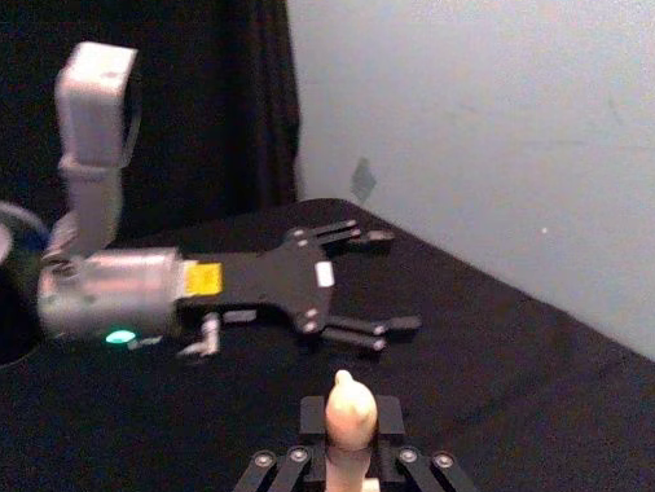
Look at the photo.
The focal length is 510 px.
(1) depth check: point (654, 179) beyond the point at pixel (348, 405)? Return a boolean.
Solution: true
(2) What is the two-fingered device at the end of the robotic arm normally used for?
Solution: Grasping and holding objects
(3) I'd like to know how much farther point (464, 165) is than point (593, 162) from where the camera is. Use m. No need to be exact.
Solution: 0.14 m
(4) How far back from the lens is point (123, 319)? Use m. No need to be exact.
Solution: 0.30 m
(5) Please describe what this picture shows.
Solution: The picture shows a silver and black robotic arm above a black cloth surface, with a pale, rounded object held by another gripper in the foreground and a dark curtain and light wall behind.
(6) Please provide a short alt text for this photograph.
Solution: A robotic arm with an open gripper extends over a black-covered surface beside a pale wall.
